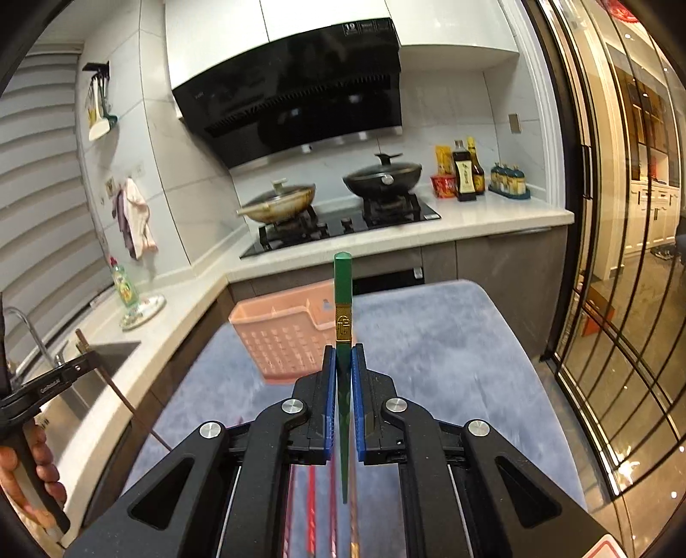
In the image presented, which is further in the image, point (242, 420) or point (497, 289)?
point (497, 289)

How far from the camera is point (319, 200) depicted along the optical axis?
4.376 feet

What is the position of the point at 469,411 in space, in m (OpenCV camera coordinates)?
(0.170, 0.167, 0.306)

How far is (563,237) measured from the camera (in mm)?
758

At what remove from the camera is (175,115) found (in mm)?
770

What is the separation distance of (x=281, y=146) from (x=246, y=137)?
17.7 cm

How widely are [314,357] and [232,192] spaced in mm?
1191

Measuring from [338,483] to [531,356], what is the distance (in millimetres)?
1261

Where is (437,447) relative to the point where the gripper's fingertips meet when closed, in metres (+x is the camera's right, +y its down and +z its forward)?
(0.021, 0.002, -0.076)

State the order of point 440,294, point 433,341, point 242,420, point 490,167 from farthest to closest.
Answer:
point 490,167
point 440,294
point 433,341
point 242,420

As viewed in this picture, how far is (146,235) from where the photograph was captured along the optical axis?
2.647 feet

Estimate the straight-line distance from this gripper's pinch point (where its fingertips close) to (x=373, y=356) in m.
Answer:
0.345

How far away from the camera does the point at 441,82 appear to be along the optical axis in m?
0.985

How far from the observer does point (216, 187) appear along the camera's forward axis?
3.665 feet

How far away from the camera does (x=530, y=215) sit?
74.9cm

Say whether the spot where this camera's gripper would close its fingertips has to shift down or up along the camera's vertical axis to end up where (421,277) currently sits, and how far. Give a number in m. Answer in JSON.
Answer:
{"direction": "up", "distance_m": 0.073}

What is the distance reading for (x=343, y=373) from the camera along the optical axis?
10.9 cm

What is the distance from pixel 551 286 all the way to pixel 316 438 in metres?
1.187

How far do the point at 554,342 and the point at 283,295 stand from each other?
135.1 cm

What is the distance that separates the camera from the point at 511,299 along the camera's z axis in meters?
0.903

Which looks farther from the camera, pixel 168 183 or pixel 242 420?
pixel 168 183

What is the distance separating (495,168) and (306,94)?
0.949m

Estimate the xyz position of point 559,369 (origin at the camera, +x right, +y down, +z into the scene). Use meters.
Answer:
(1.045, 0.396, 0.931)

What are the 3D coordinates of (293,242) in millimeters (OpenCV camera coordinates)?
(-191, -171, 978)

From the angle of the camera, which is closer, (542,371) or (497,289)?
(497,289)

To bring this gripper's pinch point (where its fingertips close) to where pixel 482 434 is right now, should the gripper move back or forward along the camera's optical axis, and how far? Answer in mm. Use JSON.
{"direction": "back", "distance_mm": 74}

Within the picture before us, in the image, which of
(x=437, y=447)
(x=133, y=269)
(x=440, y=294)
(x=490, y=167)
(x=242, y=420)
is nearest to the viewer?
(x=437, y=447)
